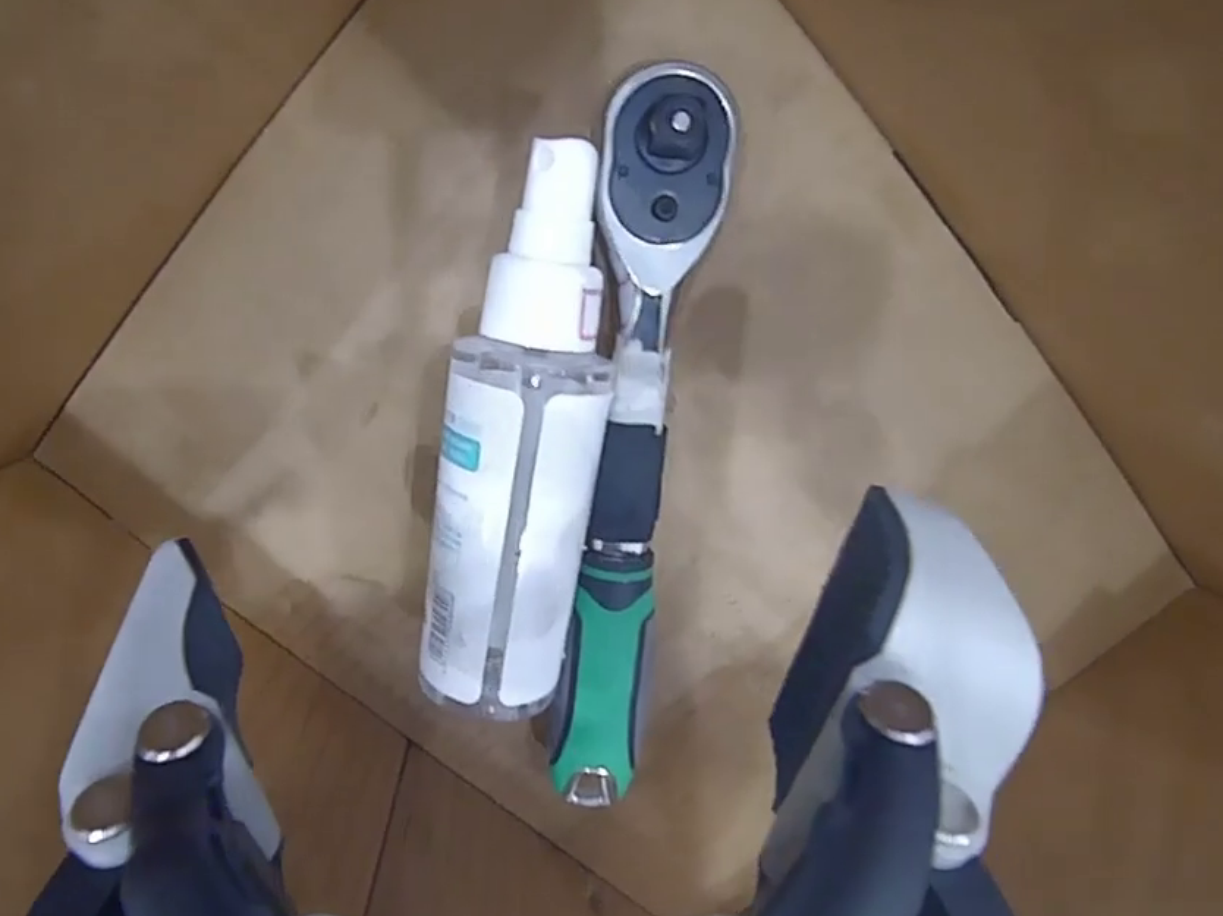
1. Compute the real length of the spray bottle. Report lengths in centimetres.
14.1 cm
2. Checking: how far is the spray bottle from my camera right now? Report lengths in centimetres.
15.8 cm
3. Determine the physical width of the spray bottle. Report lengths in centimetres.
3.7 cm
